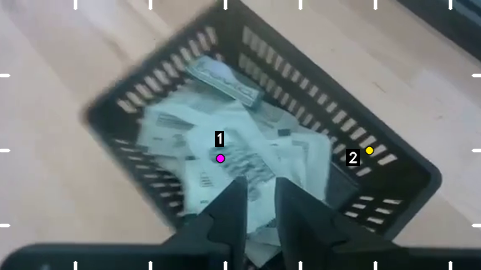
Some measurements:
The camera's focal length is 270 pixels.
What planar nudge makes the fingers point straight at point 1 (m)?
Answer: Left 0.018 metres; up 0.001 metres.
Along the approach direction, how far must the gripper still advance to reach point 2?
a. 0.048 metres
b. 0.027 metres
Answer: a
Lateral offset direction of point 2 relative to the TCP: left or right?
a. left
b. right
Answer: b
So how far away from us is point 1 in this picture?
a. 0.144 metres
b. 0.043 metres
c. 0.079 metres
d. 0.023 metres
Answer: a
